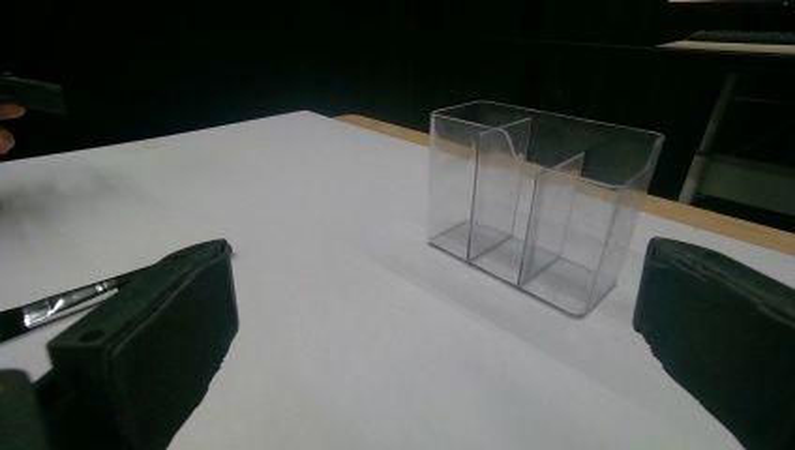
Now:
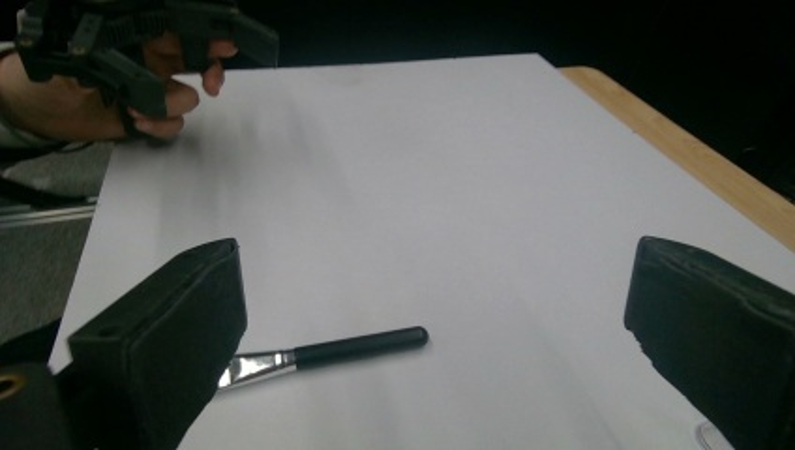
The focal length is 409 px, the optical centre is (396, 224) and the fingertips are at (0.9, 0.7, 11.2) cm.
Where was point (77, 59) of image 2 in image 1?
out of view
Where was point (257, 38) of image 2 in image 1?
[41, 90]
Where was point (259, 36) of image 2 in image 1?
[42, 88]
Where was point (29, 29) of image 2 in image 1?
out of view
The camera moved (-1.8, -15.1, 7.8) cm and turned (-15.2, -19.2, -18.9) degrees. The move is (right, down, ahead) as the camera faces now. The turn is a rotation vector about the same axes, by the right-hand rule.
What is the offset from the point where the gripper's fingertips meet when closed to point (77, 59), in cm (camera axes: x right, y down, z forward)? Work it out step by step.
Match in image 1: out of view, so can't triangulate
Depth by eye: about 21.4 cm
Right of the camera: about -16.9 cm
Down from the camera: about -8.8 cm
From the fingertips = (right, down, depth) - fingertips = (-16.9, -8.8, 21.4) - (0.9, 0.7, 11.2) = (-17.8, -9.5, 10.2) cm
Would the fingertips close on that exact spot? no
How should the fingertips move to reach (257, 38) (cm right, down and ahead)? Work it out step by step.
Match in image 1: (41, 90)
Lens distortion: small
Without the rotation = (41, 90) rotated by (15.2, 19.2, 18.9) degrees = (270, -91)
Parallax in y = -91 - 38 = -129 px
Pixels from centre = -91 - 224 = -315 px
Depth = (focal length * move down - pixels from centre * move ahead) / parallax = (409 * (-15.1) - (-315) * 7.8) / (-129) = (-6175.9 - (-2457)) / (-129) = -3718.9 / (-129) = 28.8 cm
Right of the camera: about -9.9 cm
Down from the camera: about -13.2 cm
From the fingertips = (right, down, depth) - fingertips = (-9.9, -13.2, 28.8) - (0.9, 0.7, 11.2) = (-10.8, -13.9, 17.6) cm
Would the fingertips close on that exact spot? no
